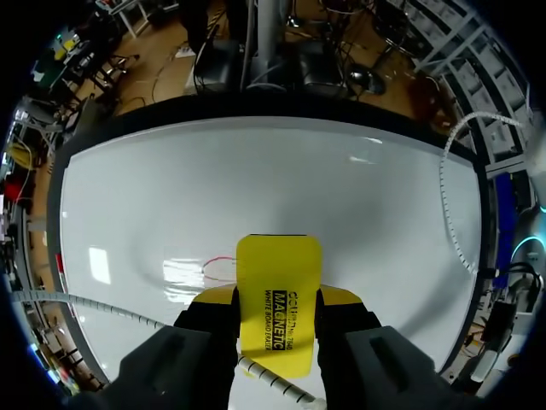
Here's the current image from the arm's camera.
the point at (293, 351) to the point at (238, 306) straight line (mm) ... 43
estimated depth of the point at (182, 79) (mm) ... 965
the point at (404, 278) vs the point at (230, 295) depth delta (mm) ... 97
